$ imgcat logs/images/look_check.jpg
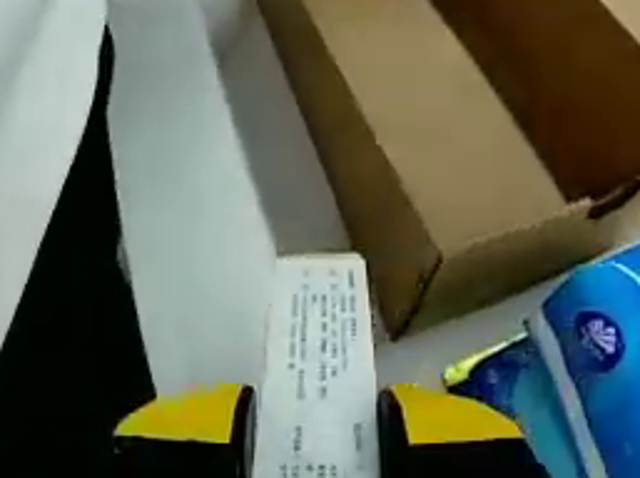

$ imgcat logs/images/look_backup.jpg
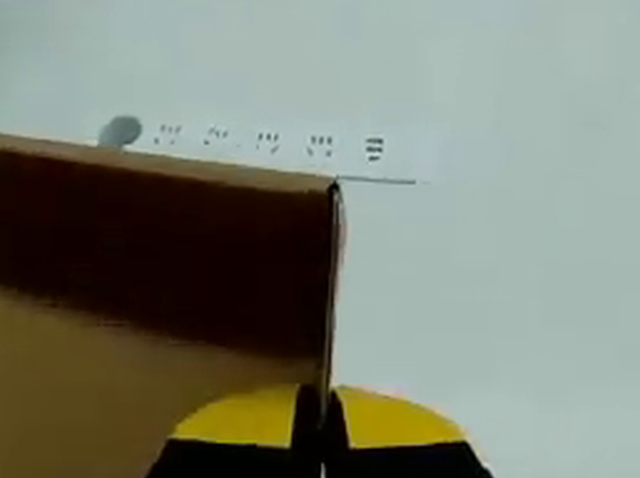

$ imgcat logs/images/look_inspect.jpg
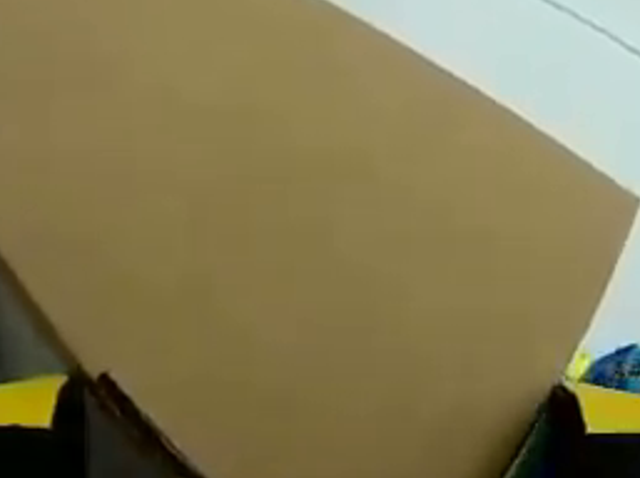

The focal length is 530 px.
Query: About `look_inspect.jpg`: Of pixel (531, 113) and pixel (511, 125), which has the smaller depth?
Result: Pixel (511, 125).
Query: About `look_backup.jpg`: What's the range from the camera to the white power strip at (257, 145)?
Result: About 40.7cm.
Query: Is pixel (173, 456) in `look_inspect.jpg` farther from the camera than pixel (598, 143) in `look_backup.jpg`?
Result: No.
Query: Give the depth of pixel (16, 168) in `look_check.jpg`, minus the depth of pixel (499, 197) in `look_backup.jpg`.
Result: -20.9cm.
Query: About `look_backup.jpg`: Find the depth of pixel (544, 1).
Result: About 57.8cm.
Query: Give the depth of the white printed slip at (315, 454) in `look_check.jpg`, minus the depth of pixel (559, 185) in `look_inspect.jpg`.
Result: -4.2cm.
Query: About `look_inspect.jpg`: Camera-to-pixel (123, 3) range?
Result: About 18.1cm.
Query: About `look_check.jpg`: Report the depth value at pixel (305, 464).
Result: About 9.8cm.
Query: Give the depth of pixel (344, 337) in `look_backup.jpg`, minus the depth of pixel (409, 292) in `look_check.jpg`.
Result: 11.6cm.
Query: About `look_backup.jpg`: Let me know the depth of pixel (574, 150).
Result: About 40.4cm.
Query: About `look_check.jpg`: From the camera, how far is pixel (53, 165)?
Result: About 18.6cm.
